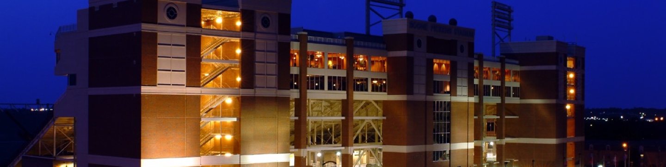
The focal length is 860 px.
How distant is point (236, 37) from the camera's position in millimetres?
70438

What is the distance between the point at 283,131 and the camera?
243 ft

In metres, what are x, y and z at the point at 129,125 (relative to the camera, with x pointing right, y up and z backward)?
(-15.84, -3.25, -67.00)

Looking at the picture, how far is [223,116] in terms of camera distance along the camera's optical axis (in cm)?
7319

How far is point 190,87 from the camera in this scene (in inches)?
2680

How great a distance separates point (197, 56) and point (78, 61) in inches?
460

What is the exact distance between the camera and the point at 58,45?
7662cm

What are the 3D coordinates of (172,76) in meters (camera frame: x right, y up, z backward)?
(-12.53, 0.56, -67.38)

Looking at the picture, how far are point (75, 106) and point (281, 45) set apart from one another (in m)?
18.3

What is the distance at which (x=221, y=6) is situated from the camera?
6988 centimetres

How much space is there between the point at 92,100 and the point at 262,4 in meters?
15.9

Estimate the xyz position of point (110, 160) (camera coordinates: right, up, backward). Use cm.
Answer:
(-1771, -610, -6869)

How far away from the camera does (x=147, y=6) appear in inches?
2576

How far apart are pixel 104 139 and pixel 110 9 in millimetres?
10435

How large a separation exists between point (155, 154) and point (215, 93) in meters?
7.01

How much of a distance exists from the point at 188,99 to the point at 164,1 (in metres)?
7.91

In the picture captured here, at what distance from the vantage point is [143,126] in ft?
216

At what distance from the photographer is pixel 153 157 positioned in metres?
66.5
